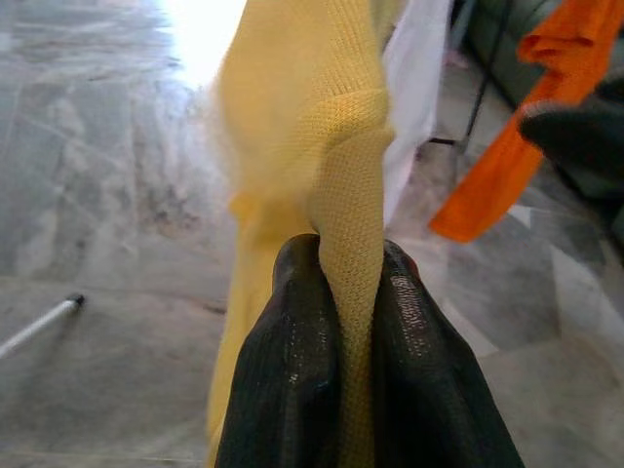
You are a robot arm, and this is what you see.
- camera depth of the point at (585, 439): 0.848 metres.
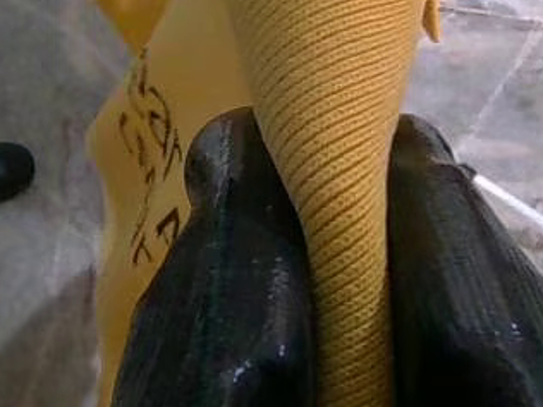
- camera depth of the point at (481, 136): 1.002 metres.
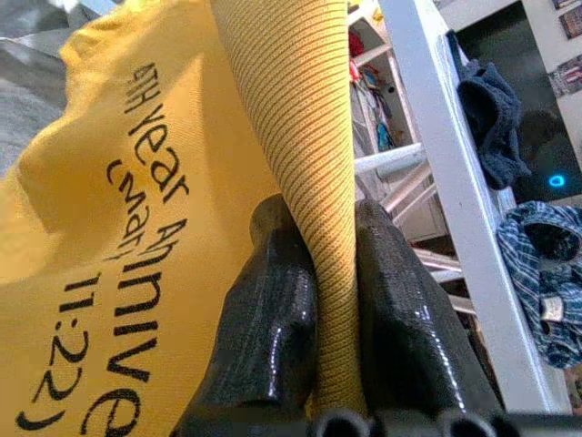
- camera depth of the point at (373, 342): 0.060 metres.
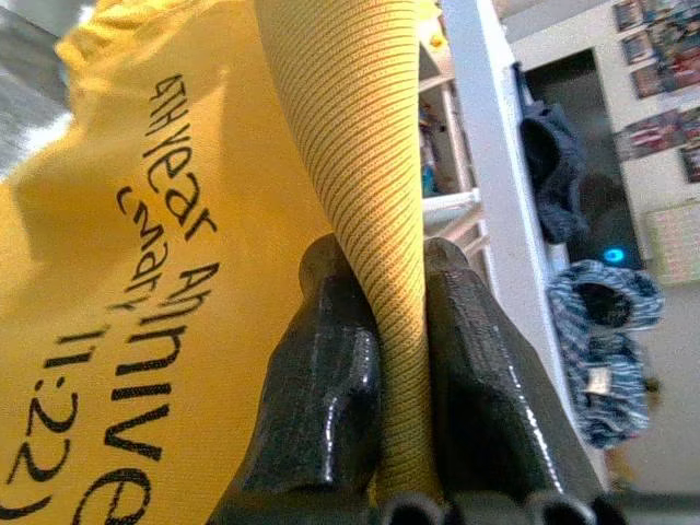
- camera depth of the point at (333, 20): 0.073 metres.
